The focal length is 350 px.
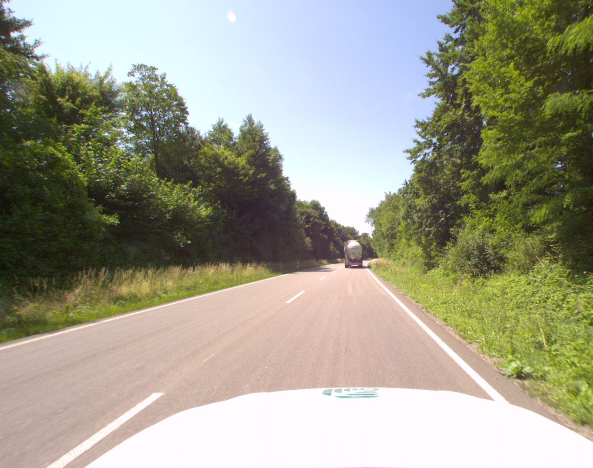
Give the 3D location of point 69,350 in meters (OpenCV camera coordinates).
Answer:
(-3.73, 1.96, 6.40)

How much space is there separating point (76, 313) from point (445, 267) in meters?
17.9

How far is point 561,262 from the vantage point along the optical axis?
9936 millimetres

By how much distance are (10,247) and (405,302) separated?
12.7 metres

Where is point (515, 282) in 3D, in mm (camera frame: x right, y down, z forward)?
(7917, 1728, 11592)

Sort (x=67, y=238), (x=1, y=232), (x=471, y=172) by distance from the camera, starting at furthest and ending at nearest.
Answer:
(x=471, y=172), (x=67, y=238), (x=1, y=232)

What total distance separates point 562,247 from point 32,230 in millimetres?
17395

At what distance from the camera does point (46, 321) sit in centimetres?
927

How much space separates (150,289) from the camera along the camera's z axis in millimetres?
14164

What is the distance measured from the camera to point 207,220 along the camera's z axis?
28.4 meters

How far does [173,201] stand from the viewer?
26186 millimetres

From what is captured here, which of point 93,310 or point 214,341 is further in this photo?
point 93,310

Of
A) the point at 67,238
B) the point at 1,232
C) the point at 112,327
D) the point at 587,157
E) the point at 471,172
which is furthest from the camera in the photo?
the point at 471,172

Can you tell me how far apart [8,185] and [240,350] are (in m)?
11.6

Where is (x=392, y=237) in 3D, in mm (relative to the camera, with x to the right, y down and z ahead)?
(14630, 460, 50946)

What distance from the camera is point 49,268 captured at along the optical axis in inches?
544

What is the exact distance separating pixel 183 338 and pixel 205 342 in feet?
2.18

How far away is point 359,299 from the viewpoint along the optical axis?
40.2 feet

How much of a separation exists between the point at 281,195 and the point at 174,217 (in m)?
22.1

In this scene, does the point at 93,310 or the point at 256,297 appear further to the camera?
the point at 256,297

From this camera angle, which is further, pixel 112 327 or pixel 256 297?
pixel 256 297

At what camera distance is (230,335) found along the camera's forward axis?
279 inches

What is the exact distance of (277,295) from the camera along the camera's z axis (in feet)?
47.0
